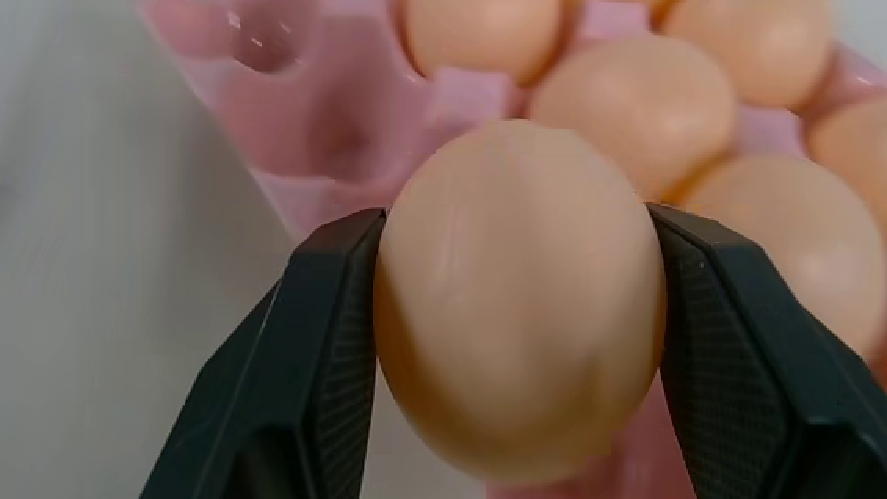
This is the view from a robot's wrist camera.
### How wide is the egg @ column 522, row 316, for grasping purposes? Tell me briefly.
1.5 inches wide.

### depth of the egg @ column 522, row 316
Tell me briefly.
Depth: 2.9 inches.

